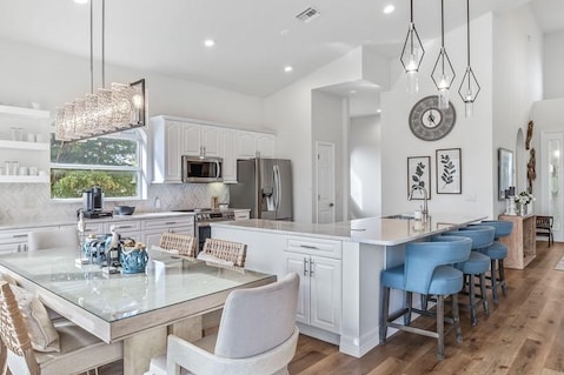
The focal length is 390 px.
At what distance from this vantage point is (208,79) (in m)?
6.28

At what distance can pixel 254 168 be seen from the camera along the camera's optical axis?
629 cm

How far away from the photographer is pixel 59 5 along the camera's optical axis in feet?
12.5

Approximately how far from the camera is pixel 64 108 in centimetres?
333

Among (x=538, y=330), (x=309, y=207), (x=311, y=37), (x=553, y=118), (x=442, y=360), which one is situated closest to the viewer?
(x=442, y=360)

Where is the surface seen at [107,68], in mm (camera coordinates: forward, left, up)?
(5236, 2384, 1626)

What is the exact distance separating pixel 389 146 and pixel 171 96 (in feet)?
12.6

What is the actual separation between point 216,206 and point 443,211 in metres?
3.65

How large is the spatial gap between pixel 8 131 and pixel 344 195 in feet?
17.9

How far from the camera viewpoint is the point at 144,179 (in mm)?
5632

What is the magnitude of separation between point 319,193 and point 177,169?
261cm

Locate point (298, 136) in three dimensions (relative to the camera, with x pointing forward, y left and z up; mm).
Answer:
(6929, -281, 895)

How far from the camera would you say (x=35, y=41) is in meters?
4.44

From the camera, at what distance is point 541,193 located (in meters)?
8.92

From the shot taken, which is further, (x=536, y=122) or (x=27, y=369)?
(x=536, y=122)

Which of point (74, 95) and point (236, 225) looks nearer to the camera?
point (236, 225)

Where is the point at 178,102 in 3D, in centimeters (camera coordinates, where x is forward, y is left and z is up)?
(608, 163, 133)

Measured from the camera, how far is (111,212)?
472 centimetres

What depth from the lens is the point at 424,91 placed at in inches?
260

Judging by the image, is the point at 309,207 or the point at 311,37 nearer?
the point at 311,37

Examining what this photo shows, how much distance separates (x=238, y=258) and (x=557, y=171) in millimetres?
8698

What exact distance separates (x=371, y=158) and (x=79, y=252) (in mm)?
8807

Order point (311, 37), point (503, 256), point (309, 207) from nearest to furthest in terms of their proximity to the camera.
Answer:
point (503, 256) < point (311, 37) < point (309, 207)
